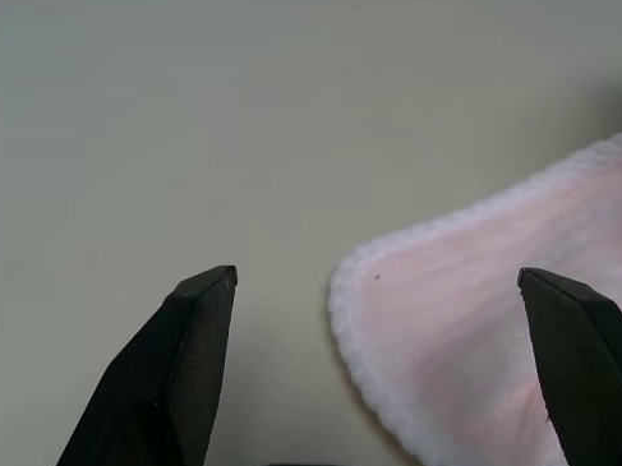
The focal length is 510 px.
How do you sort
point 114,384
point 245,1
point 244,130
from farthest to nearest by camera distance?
point 245,1 → point 244,130 → point 114,384

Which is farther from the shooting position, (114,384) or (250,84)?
(250,84)

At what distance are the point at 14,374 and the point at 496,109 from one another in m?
0.26

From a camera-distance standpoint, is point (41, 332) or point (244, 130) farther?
point (244, 130)

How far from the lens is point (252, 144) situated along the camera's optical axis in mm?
264

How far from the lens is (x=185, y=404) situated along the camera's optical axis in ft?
0.28

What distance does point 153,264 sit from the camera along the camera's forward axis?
0.21m

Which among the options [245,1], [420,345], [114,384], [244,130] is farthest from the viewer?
[245,1]

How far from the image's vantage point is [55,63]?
0.32 metres

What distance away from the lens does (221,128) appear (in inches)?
10.76

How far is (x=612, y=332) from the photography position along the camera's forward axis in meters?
0.09

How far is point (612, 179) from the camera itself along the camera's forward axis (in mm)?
245

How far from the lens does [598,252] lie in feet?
0.70

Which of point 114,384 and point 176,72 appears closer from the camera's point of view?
point 114,384

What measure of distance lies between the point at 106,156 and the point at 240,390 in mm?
148

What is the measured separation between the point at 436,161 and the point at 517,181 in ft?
0.14

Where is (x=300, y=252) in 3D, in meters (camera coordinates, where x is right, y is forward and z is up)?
(-0.004, 0.217, -0.008)

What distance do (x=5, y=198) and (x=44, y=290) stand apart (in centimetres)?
6.4

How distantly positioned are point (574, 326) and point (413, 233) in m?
0.13

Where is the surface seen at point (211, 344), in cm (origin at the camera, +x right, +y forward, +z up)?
(-2.0, 10.4, -2.3)

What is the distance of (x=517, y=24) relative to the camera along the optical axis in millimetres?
349

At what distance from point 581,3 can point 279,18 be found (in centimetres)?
22.9

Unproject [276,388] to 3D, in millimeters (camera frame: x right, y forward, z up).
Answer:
(-12, 176, -55)
